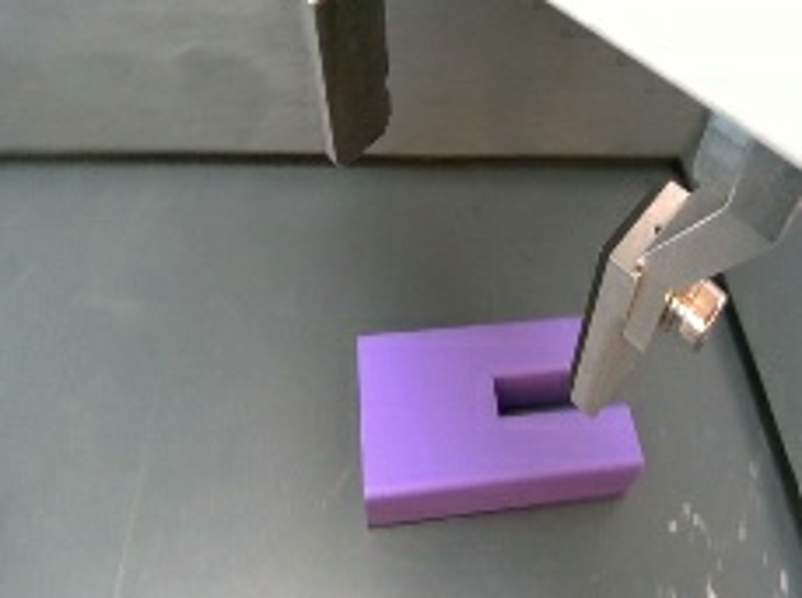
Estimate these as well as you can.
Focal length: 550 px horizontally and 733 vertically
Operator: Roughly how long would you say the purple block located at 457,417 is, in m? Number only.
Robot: 0.097
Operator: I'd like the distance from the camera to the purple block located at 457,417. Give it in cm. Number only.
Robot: 19.8
